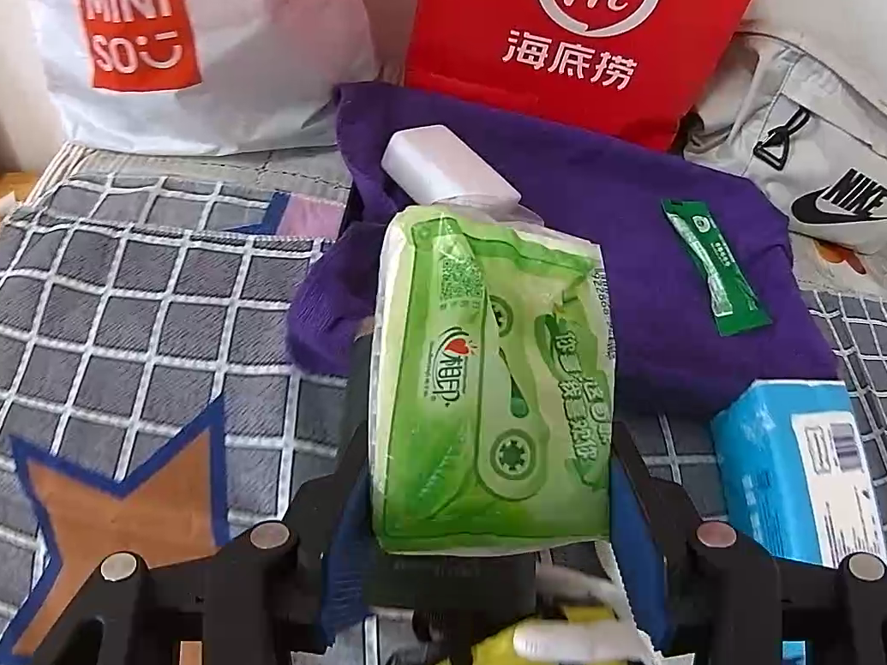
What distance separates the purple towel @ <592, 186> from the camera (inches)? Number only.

15.7

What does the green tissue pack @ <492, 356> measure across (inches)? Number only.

2.0

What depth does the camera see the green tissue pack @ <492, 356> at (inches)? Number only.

4.1

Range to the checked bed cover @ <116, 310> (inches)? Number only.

9.7

